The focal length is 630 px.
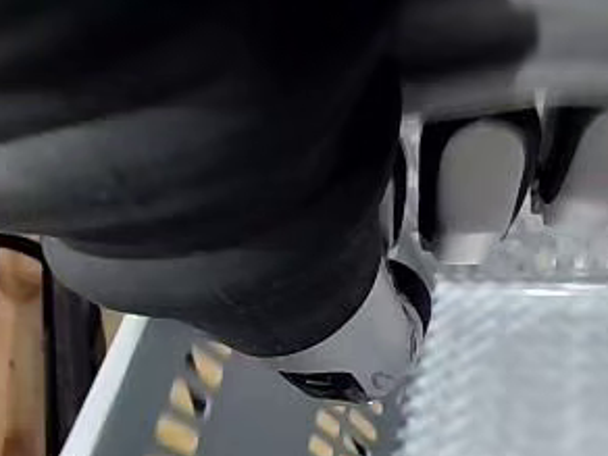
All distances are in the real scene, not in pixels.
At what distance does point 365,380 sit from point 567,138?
0.051 metres

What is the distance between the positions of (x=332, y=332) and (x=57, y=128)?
0.046 m

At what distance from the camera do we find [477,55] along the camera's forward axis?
7.4cm

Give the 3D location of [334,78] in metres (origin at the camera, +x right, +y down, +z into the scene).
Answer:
(0.003, -0.014, 0.062)

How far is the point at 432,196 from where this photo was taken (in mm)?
99

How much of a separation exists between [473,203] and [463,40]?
3.1 centimetres

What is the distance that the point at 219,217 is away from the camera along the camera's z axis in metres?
0.065

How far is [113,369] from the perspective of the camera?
8.40 inches

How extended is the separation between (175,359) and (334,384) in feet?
0.436

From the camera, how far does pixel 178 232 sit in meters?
0.066

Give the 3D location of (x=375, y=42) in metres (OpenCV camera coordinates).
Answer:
(0.007, -0.018, 0.065)

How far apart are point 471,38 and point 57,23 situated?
43 mm

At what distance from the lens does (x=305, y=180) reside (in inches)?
2.59

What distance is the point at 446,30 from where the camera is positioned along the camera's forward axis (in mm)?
72

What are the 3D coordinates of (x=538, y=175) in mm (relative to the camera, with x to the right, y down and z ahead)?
(38, -8, 102)

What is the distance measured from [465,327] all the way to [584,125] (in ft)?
0.988

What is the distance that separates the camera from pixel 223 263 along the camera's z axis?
0.071 meters

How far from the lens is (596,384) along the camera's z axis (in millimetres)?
319
